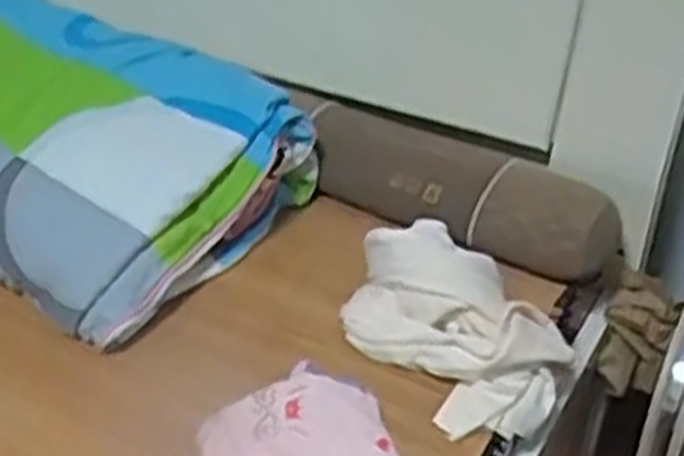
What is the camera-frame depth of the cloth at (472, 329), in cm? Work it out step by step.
Edge pixels: (364, 240), (548, 417)
Actual size parallel to the image plane ~ 25.1 cm
Apparent size = sqrt((548 - 364)**2 + (417 - 240)**2) = 255 px
Focal length ~ 1030 px
Distance = focal length * actual size / apparent size = 1030 * 25.1 / 255 = 101.4 cm
